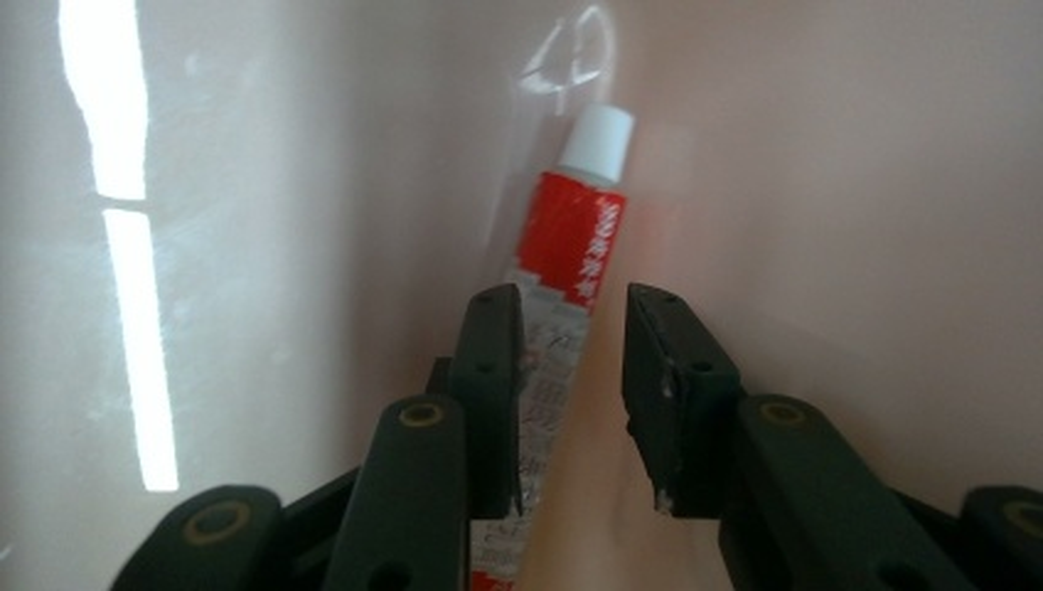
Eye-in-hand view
* **the white cap distance to camera:** 12 centimeters.
